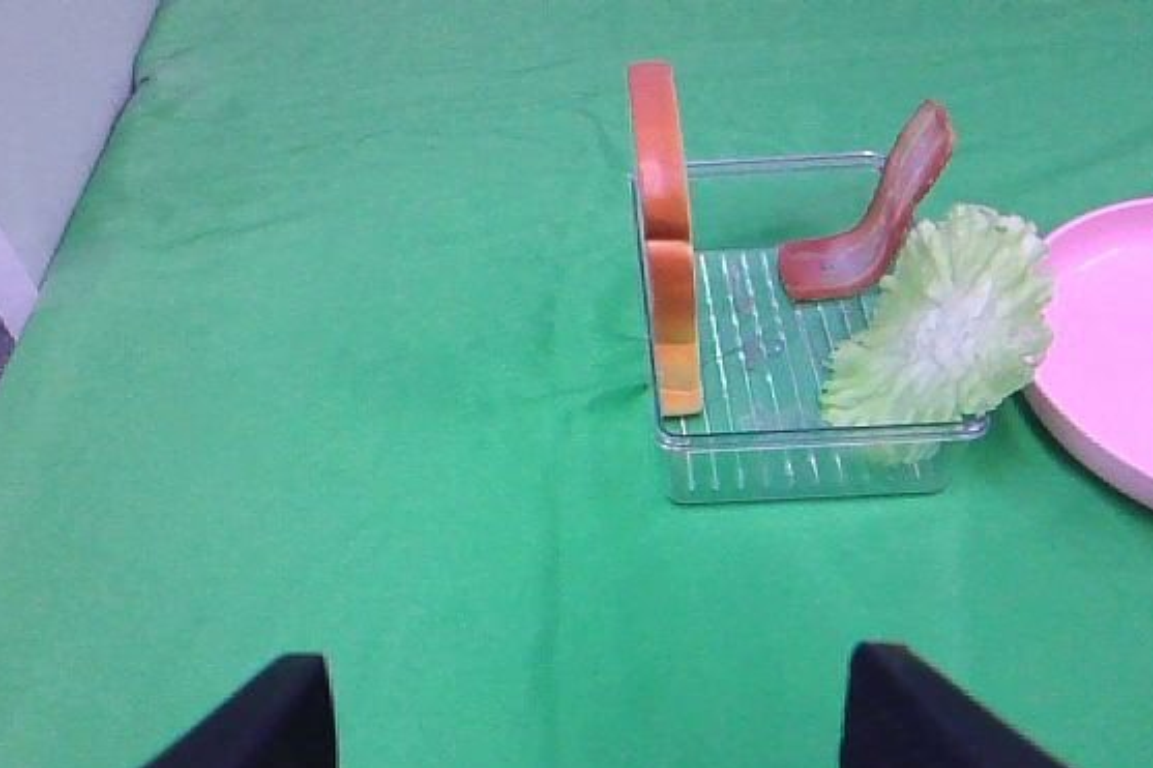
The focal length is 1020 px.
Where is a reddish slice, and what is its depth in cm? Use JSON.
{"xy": [843, 263], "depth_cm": 53.7}
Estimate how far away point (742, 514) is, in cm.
44.1
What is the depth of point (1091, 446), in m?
0.43
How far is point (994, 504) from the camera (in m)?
0.44
